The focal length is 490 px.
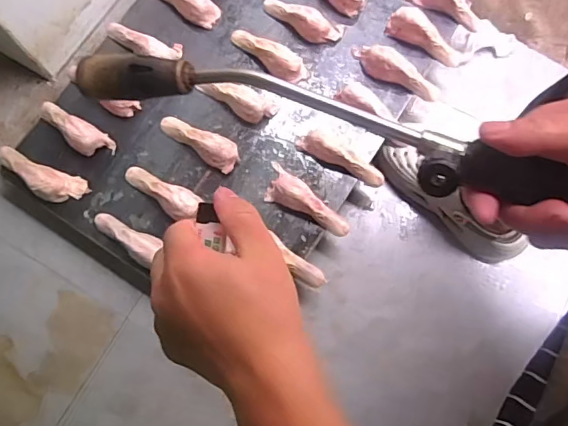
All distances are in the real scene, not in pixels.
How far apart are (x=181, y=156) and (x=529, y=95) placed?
0.632 metres

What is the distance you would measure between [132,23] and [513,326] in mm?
807

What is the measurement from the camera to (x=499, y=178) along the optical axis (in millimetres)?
279

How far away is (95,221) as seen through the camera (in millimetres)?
754

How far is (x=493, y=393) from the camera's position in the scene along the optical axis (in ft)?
2.517

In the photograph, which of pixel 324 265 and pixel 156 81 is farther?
pixel 324 265

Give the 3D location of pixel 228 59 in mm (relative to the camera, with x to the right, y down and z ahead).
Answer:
(-94, -261, 836)

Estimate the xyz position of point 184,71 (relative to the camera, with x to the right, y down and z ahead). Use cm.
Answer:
(-6.1, -8.7, 30.2)

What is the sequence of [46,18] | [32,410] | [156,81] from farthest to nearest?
[46,18] > [32,410] > [156,81]

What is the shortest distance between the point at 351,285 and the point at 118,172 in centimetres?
41.4

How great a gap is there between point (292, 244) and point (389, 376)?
0.255 meters

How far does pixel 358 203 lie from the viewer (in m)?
0.841

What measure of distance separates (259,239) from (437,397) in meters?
0.600

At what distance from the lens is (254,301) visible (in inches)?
10.80

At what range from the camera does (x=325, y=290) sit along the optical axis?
0.793 meters

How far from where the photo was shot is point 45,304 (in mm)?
784

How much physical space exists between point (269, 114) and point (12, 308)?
51.1cm

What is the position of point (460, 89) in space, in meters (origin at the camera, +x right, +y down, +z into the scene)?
(0.322, -0.225, 0.899)

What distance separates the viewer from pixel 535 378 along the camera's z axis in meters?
0.431

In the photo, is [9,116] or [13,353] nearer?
[13,353]

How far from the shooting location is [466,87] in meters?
0.899

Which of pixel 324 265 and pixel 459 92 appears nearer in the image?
pixel 324 265

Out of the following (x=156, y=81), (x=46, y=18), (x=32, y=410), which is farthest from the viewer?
(x=46, y=18)
